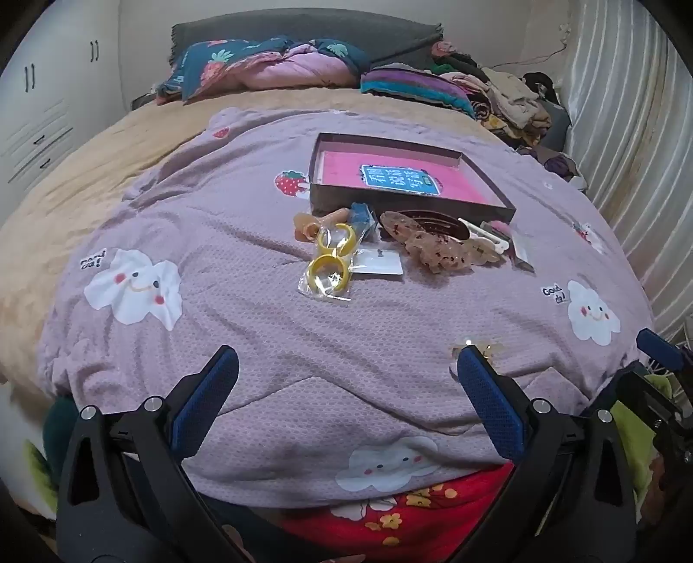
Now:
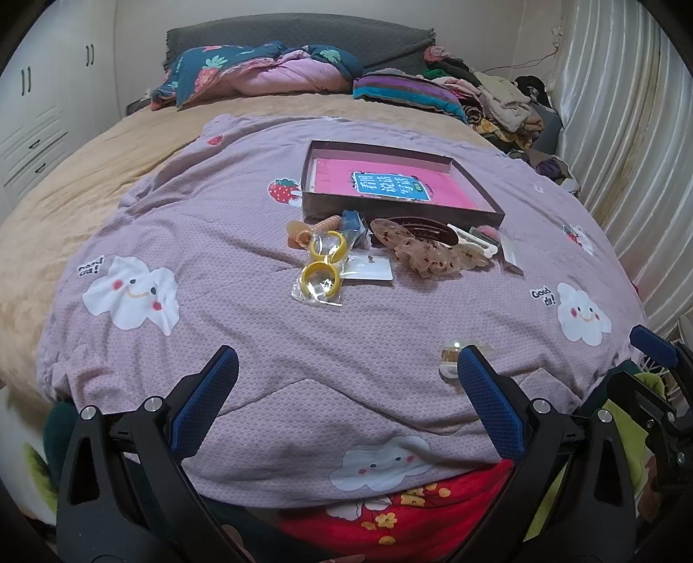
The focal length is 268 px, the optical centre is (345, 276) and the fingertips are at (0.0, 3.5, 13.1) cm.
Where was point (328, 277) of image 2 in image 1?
[336, 271]
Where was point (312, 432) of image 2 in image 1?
[318, 432]
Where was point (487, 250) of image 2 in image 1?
[498, 245]
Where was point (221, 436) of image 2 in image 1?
[223, 435]
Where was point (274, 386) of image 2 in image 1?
[279, 383]
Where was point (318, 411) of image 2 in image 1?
[324, 410]
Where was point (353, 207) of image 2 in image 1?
[362, 200]
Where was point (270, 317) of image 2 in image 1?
[276, 312]
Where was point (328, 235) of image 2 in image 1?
[336, 228]
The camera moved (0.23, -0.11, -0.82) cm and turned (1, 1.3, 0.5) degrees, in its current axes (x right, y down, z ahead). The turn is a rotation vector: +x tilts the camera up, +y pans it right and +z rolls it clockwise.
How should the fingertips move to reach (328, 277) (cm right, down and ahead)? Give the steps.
In image 1: (336, 271)
Lens distortion: small
Corrected for the turn = (336, 271) rotated by (-1, -1.3, -0.5) degrees = (330, 276)
Shift in x = 330 - 328 = 2 px, too small to triangulate
Depth by eye: about 25.6 cm
Right of the camera = (x - centre x) * depth / focal length = (328 - 345) * 25.6 / 268 = -1.6 cm
Down from the camera = (y - centre y) * depth / focal length = (277 - 276) * 25.6 / 268 = 0.1 cm
From the fingertips = (right, down, depth) - fingertips = (-1.6, 0.1, 25.6) - (0.0, 3.5, 13.1) = (-1.6, -3.4, 12.5) cm
Between the fingers? no
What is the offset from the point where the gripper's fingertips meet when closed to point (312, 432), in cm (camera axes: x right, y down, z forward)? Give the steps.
In image 1: (318, 432)
Lens distortion: too large to triangulate
Depth by eye: about 17.5 cm
Right of the camera: about -2.5 cm
Down from the camera: about 11.8 cm
From the fingertips = (right, down, depth) - fingertips = (-2.5, 11.8, 17.5) - (0.0, 3.5, 13.1) = (-2.5, 8.3, 4.4) cm
Between the fingers? no
